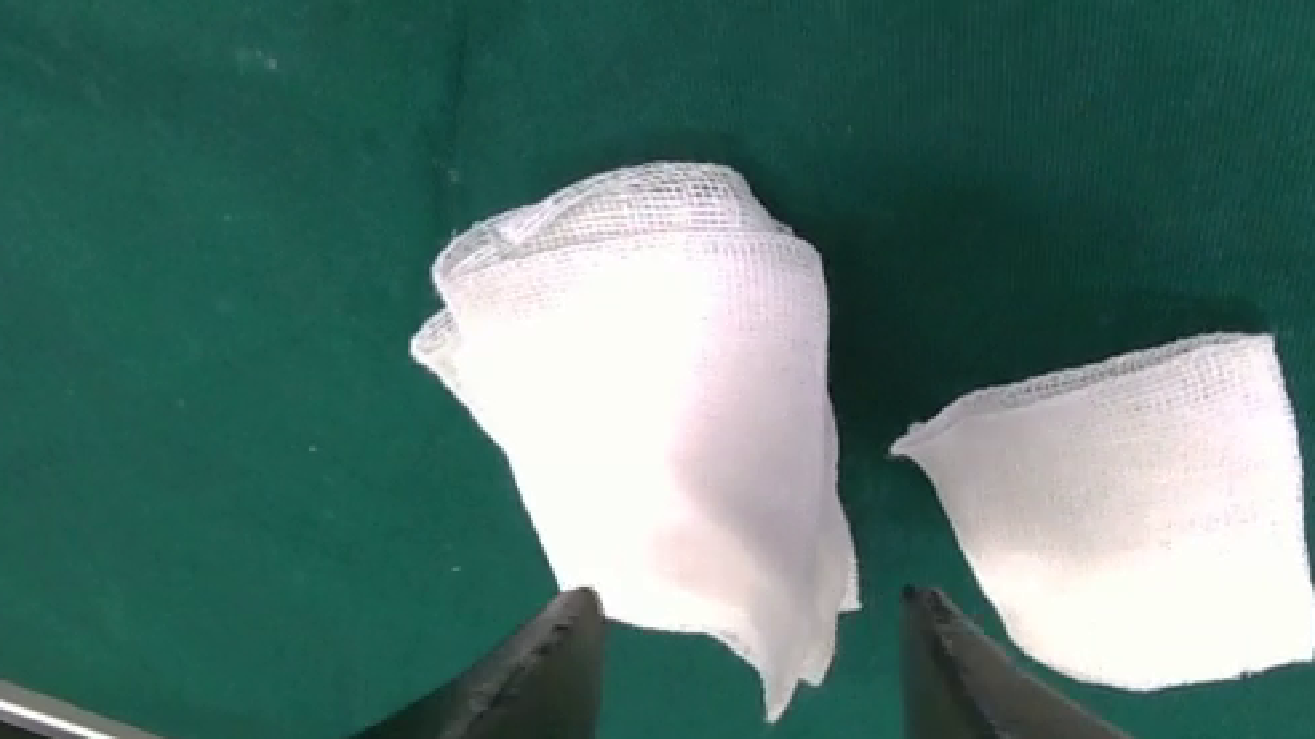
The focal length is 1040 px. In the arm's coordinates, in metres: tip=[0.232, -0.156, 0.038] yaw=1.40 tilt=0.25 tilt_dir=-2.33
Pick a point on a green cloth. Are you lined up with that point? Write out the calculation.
Green cloth: at (1102, 68)
Going straight down, the gripper lands at: (784, 497)
Offset right in the picture ≈ 0.035 m
Offset up in the picture ≈ 0.073 m
Picture right, in the arm's axes = (cos(yaw), sin(yaw)) = (cos(1.40), sin(1.40)) = (0.170, 0.985)
Picture up, in the arm's axes = (-sin(yaw), cos(yaw)) = (-0.985, 0.170)
Move = offset right * picture right + offset up * picture up = 0.035 * (0.170, 0.985) + 0.073 * (-0.985, 0.170) = (-0.066, 0.047) m
Target = tip + move = (0.232, -0.156) + (-0.066, 0.047) = (0.166, -0.109) m
Distance to move = sqrt((-0.066)^2 + 0.047^2) = 0.081 m
Lined up (within 0.02 m)? 0.081 >= 0.02, so no
